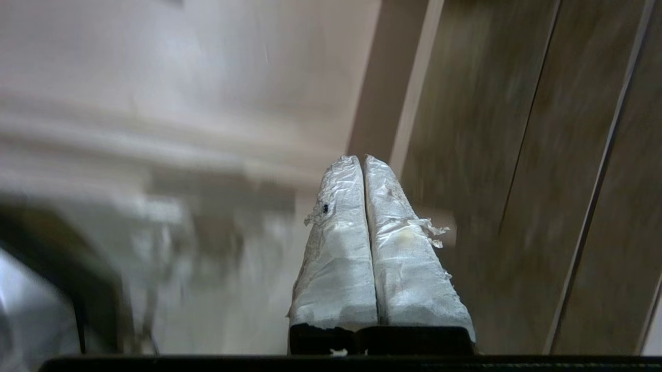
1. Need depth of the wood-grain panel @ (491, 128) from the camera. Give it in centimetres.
43.2cm.
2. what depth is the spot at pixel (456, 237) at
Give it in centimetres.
46.9cm.
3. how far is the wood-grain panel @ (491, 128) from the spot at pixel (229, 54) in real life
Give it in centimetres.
34.4cm.
